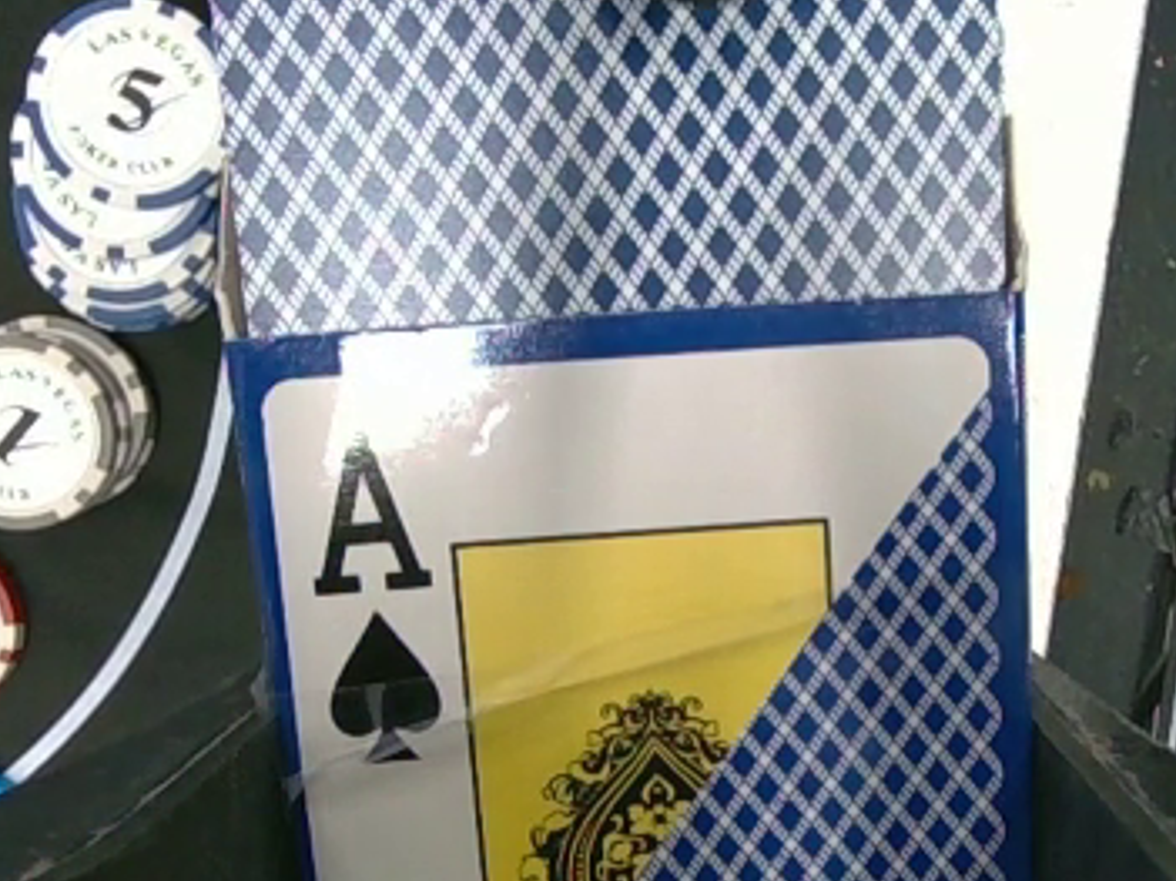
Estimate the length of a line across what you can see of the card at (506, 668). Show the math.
True size ~ 4.4 cm
Endpoints: (260, 493), (691, 800)
Size in the image = sqrt((691 - 260)**2 + (800 - 493)**2) = 529 px
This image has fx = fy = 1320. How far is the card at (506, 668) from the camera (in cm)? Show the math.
Depth = focal length * true size / size in the image = 1320 * 4.4 / 529 = 11.0 cm
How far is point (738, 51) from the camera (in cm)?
10.7
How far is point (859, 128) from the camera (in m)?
0.107
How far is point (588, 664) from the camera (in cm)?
11.0
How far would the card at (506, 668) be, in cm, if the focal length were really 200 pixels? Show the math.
Depth = focal length * true size / size in the image = 200 * 4.4 / 529 = 1.7 cm
